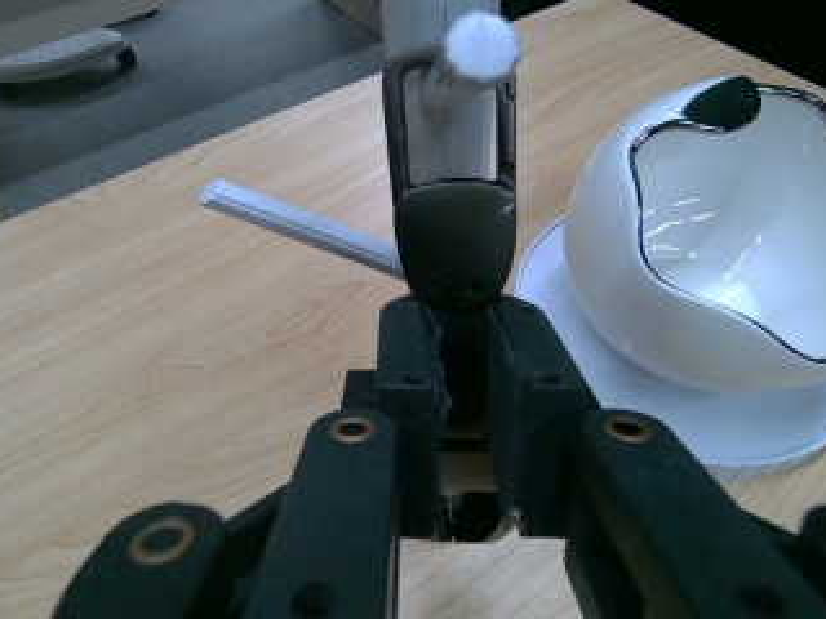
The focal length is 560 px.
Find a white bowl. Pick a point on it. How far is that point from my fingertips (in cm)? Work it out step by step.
Where the fingertips would meet: at (451, 341), depth ≈ 11.2 cm
White bowl: at (744, 217), depth ≈ 27.3 cm
Ahead = object depth - fingertip depth = 27.3 - 11.2 = 16.1 cm
Right of the fingertips ≈ 16.0 cm
Down from the fingertips ≈ -5.1 cm
Total distance = √(ahead² + right² + down²) = √(16.1² + 16.0² + (-5.1)²) = 23.3 cm
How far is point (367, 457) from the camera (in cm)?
6.9
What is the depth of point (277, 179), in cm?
38.1
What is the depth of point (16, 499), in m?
0.251
